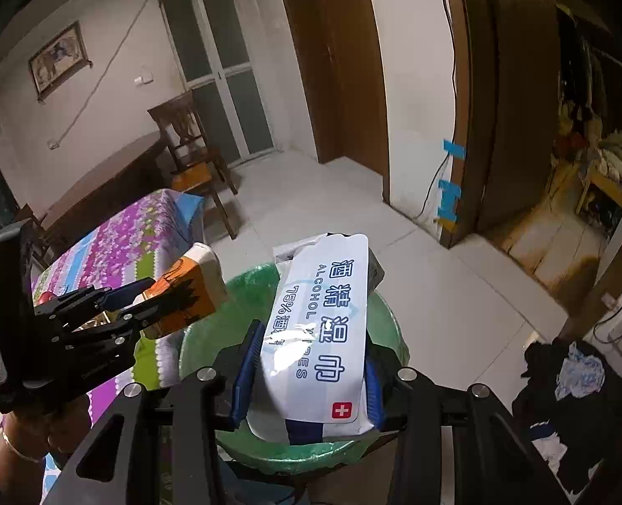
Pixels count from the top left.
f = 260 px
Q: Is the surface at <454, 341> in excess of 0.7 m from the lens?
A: Yes
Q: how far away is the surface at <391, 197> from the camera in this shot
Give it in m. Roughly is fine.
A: 1.7 m
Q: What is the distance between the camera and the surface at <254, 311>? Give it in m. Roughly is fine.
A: 0.3 m
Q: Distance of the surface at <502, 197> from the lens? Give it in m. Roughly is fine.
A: 1.3 m
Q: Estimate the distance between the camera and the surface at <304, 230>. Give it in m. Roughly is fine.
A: 1.8 m
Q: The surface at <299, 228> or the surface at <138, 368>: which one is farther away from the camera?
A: The surface at <299, 228>
